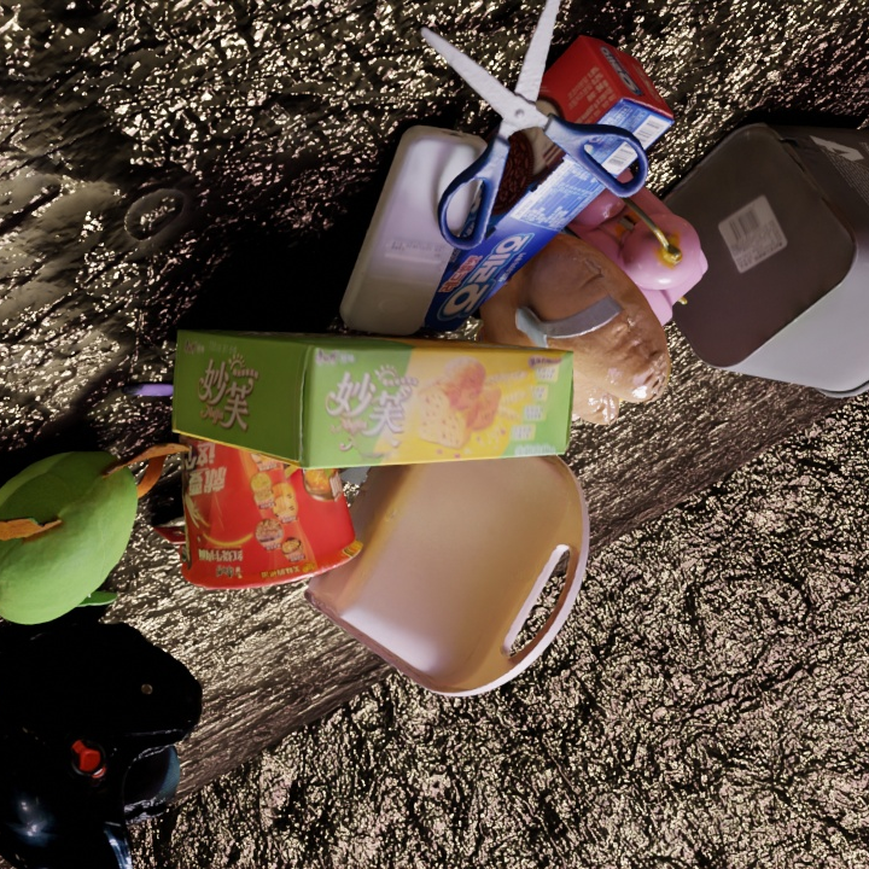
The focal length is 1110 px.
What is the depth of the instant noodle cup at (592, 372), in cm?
91.8
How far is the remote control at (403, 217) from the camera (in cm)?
66.8
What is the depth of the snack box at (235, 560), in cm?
97.4
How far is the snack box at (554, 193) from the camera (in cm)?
69.4
